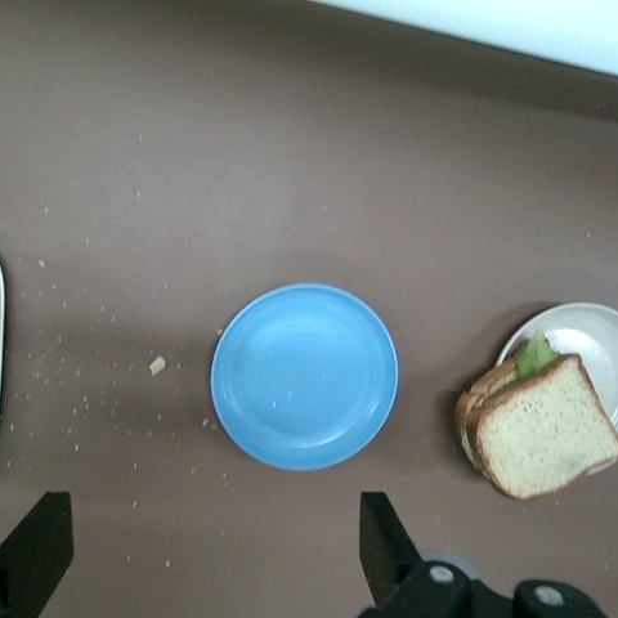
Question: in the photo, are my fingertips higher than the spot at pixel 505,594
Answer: Yes.

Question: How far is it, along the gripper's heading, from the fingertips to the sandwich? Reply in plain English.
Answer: Depth-wise, along the approach, the sandwich lies in front of the fingers by 12.6 inches.

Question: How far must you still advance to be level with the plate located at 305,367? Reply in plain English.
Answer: For the fingertips to be even with the plate located at 305,367, the arm must advance 14.6 inches.

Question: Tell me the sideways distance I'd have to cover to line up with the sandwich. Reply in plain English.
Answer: The sideways correction needed to align the end effector with the sandwich is 11.5 inches to the right.

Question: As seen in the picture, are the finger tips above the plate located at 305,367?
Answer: No.

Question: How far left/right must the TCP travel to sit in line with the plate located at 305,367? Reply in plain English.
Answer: I need to move sideways to line up with the plate located at 305,367, and the move is 2.8 inches to the right.

